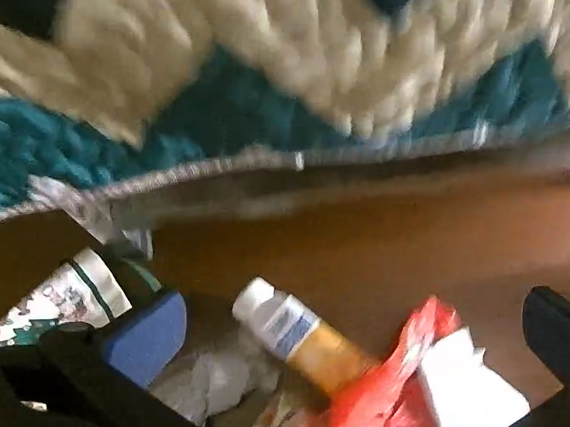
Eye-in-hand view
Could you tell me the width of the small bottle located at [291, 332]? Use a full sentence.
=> To grasp the small bottle located at [291, 332], the gripper must open about 4.9 centimetres.
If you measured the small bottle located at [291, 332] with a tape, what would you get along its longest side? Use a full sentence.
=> The longest measurement of the small bottle located at [291, 332] is around 12.4 centimetres.
